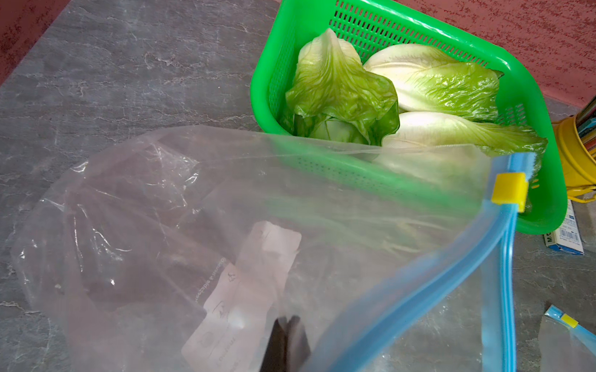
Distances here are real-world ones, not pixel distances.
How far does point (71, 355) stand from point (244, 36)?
0.432 metres

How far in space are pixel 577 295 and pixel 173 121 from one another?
614mm

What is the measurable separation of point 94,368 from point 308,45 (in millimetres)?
400

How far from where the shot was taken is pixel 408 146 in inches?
11.67

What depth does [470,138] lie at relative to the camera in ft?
0.926

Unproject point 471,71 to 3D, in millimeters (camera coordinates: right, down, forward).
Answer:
(214, -133, 315)

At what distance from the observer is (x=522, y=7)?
43.8cm

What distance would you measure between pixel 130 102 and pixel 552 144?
53.5 cm

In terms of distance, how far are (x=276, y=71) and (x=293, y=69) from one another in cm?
7.8

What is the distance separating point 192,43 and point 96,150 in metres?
0.201

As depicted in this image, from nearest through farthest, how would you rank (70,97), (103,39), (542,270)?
1. (70,97)
2. (103,39)
3. (542,270)

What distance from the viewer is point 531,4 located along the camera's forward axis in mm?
433

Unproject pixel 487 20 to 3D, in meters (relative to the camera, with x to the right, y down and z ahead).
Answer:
(0.342, -0.279, 0.463)

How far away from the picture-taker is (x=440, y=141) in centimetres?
28.7

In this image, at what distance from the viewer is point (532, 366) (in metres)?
0.313

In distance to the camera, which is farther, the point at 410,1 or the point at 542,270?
the point at 410,1

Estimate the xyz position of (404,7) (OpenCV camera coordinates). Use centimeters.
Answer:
(14.7, -23.2, 35.2)

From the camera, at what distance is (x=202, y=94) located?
339 millimetres

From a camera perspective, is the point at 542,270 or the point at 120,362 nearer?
the point at 120,362

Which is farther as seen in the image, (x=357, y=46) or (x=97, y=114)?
(x=357, y=46)

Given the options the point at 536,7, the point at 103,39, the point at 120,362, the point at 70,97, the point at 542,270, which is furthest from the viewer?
the point at 536,7

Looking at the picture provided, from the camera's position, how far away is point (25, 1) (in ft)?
1.085

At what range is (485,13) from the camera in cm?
45.5
